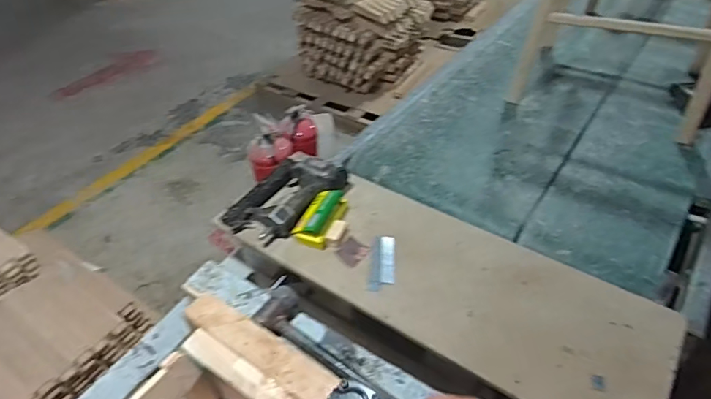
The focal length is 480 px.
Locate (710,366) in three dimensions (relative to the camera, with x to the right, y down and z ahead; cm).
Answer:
(103.5, 48.7, 138.4)

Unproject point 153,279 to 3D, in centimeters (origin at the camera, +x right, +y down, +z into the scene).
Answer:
(-81.4, 32.3, 191.8)

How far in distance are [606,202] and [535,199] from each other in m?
0.17

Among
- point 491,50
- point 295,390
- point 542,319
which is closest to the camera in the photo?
point 295,390

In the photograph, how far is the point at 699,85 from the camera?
1.22 meters

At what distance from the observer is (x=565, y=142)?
1.34 m

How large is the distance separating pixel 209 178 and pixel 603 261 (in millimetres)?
1861

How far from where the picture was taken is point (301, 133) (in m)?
1.75

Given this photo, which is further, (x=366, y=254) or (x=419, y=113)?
(x=419, y=113)

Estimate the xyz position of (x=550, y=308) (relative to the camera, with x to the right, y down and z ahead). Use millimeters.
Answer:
(325, 181, 791)

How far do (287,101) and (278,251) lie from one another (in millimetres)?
1984

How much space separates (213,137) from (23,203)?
94.8cm

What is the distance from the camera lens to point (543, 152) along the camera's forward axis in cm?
130.5

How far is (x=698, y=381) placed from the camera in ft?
4.50

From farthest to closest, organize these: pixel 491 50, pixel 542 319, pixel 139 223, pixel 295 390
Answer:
pixel 139 223, pixel 491 50, pixel 542 319, pixel 295 390

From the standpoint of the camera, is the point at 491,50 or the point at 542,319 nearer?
the point at 542,319

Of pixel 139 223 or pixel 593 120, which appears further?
pixel 139 223

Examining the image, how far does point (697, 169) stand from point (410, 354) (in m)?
0.92

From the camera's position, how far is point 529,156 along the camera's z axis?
1273mm

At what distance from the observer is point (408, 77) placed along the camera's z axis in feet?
9.36

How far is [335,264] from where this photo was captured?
0.89 meters

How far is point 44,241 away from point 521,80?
2.03m

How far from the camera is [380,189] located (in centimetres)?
99.2
